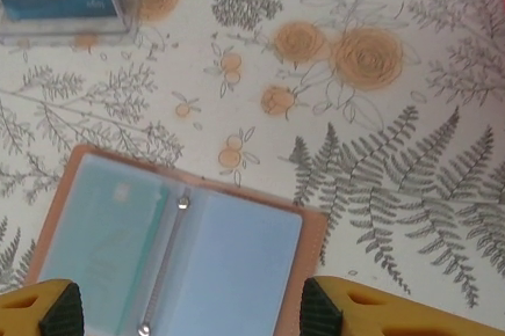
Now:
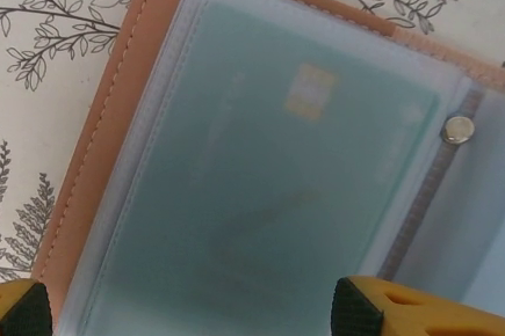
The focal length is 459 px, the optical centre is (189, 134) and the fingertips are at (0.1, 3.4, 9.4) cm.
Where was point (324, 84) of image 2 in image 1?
[125, 188]
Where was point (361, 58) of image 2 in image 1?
[139, 178]
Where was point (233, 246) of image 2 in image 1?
[97, 255]
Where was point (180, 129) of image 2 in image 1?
[76, 210]
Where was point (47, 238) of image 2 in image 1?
[31, 265]
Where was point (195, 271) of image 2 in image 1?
[83, 268]
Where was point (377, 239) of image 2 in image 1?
[153, 249]
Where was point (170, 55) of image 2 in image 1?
[74, 184]
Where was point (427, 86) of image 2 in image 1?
[164, 187]
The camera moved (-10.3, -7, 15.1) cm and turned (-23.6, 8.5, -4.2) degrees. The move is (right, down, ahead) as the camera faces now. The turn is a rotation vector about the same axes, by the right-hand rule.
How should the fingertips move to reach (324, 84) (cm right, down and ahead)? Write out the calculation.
In image 1: (125, 188)
Lens distortion: small
Corrected for the turn = (125, 188) rotated by (23.6, -8.5, 4.2) degrees = (52, -15)
Disparity in x = 52 - 324 = -272 px
Pixels from centre = 52 - 189 = -137 px
Depth = (focal length · move right - pixels from centre · move ahead) / disparity = (459 · (-10.3) - (-137) · 15.1) / (-272) = (-4727.7 - (-2068.7)) / (-272) = -2659 / (-272) = 9.8 cm
Right of the camera = (x - centre x) · depth / focal length = (324 - 189) · 9.8 / 459 = 2.9 cm
Down from the camera = (y - centre y) · depth / focal length = (84 - 134) · 9.8 / 459 = -1.1 cm
Offset = (right, down, depth) - fingertips = (2.9, -1.1, 9.8) - (0.1, 3.4, 9.4) = (2.8, -4.5, 0.4) cm
Between the fingers? no
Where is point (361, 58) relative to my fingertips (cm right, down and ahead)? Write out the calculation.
In image 1: (139, 178)
Lens distortion: small
Corrected for the turn = (139, 178) rotated by (23.6, -8.5, 4.2) degrees = (67, -25)
Disparity in x = 67 - 361 = -294 px
Pixels from centre = 67 - 189 = -122 px
Depth = (focal length · move right - pixels from centre · move ahead) / disparity = (459 · (-10.3) - (-122) · 15.1) / (-294) = (-4727.7 - (-1842.2)) / (-294) = -2885.5 / (-294) = 9.8 cm
Right of the camera = (x - centre x) · depth / focal length = (361 - 189) · 9.8 / 459 = 3.7 cm
Down from the camera = (y - centre y) · depth / focal length = (58 - 134) · 9.8 / 459 = -1.6 cm
Offset = (right, down, depth) - fingertips = (3.7, -1.6, 9.8) - (0.1, 3.4, 9.4) = (3.6, -5.0, 0.4) cm
Between the fingers? no
